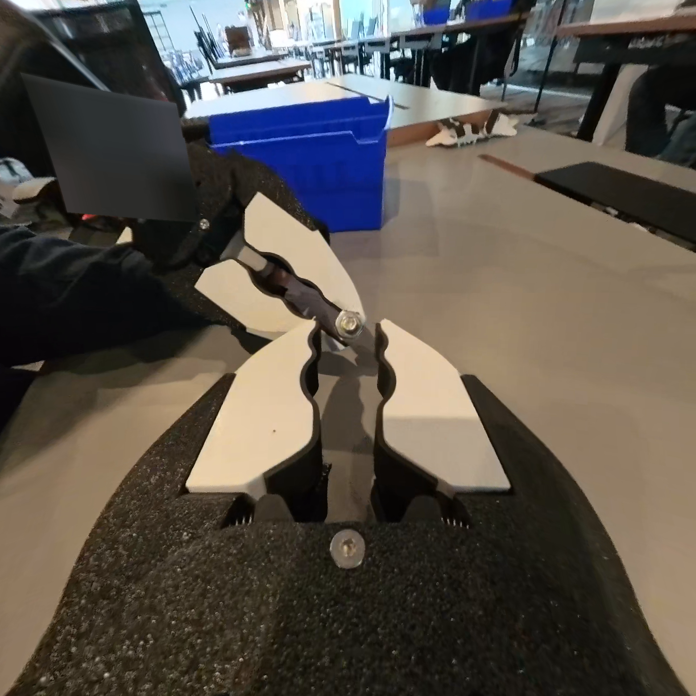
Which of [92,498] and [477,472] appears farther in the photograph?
[92,498]

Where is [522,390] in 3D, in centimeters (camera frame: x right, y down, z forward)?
(11.2, 2.7, 18.8)

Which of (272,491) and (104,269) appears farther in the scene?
(104,269)

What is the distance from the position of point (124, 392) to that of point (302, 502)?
0.168 m

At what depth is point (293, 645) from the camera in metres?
0.039

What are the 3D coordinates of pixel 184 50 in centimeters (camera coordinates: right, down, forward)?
(-216.2, -393.3, 385.7)

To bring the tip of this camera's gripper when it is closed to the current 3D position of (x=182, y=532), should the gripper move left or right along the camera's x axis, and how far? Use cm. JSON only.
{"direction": "left", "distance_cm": 3.1}

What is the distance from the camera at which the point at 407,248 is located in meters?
0.322

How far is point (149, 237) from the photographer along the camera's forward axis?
0.169 metres

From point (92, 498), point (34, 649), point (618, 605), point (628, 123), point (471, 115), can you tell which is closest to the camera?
point (618, 605)

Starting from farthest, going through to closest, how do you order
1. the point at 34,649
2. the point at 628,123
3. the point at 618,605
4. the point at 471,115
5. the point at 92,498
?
the point at 628,123, the point at 471,115, the point at 92,498, the point at 34,649, the point at 618,605

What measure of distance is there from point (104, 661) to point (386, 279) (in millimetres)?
278

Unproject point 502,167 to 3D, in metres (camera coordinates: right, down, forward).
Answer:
(0.240, -0.281, 0.454)

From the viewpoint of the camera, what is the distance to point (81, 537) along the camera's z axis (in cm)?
15.6

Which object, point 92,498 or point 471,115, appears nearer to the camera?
point 92,498

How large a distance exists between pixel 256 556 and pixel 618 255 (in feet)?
1.210

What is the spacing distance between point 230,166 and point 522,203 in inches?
14.00

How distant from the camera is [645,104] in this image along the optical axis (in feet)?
5.174

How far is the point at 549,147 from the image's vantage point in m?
0.491

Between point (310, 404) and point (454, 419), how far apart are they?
0.128 feet

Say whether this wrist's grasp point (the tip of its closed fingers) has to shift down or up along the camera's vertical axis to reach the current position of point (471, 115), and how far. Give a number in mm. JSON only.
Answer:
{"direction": "up", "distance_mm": 461}

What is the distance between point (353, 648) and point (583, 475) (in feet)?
0.548

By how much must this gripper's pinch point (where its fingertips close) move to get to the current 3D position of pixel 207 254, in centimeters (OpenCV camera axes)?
(-8.2, -4.4, 2.8)

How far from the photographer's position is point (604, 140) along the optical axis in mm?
2136

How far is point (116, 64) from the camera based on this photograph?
39.87 inches

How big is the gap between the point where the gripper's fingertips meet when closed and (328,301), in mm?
21

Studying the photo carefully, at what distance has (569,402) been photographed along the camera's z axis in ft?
0.587
